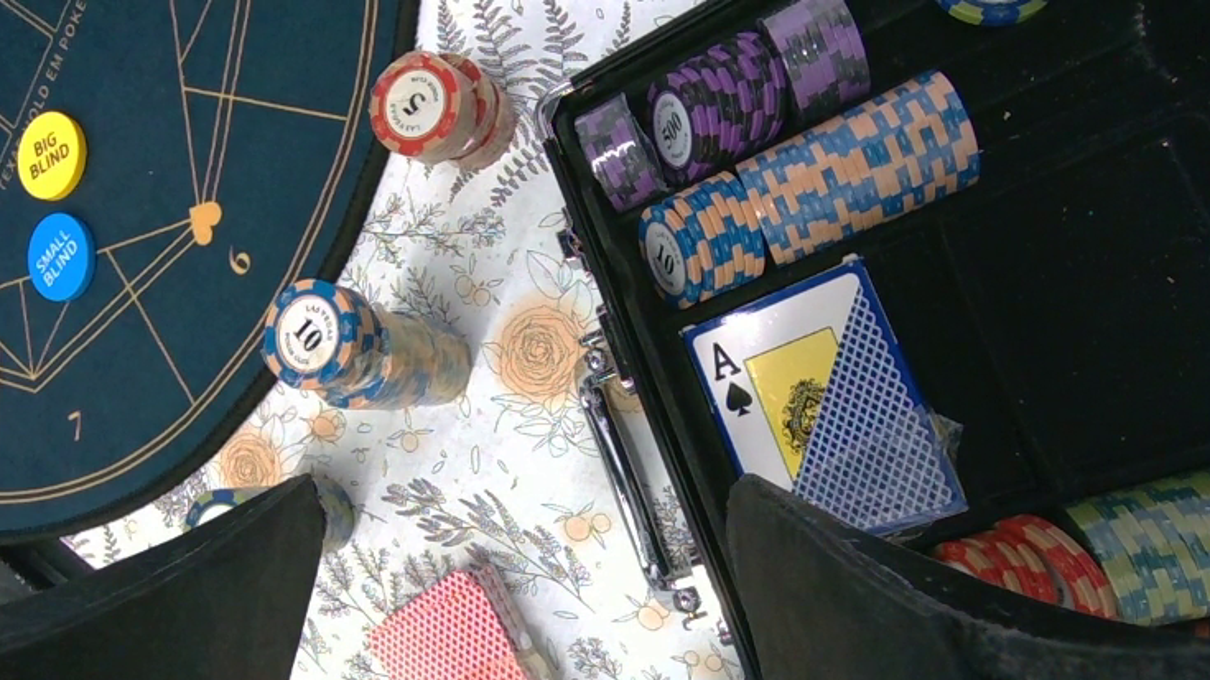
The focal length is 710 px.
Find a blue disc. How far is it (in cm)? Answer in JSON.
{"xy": [61, 242], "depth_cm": 40.5}
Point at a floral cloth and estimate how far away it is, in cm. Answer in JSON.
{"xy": [474, 478], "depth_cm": 32.4}
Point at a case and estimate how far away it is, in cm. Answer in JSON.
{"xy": [1046, 279], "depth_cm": 23.4}
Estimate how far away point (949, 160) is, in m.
0.22
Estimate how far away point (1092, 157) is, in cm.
23.1
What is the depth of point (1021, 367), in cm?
23.4
